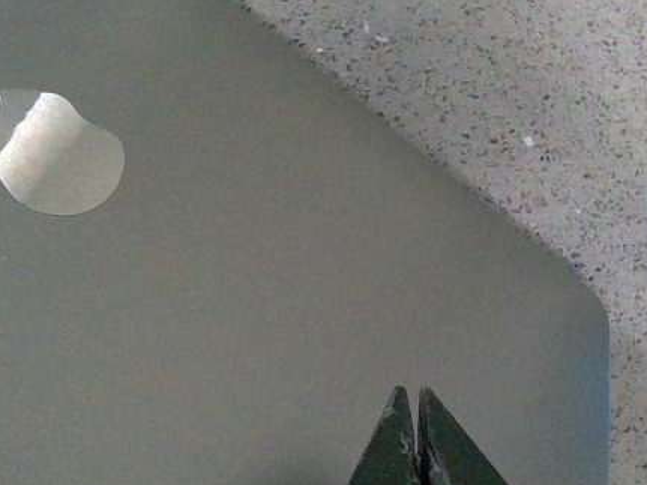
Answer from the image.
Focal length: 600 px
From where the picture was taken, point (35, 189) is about 17.9 cm away.
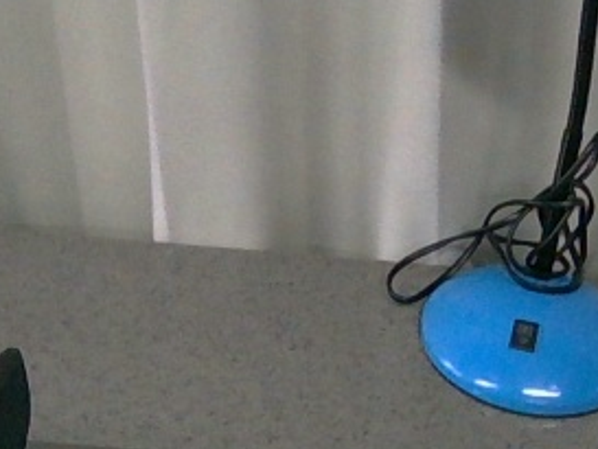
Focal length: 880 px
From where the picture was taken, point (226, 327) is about 57.7 cm away.
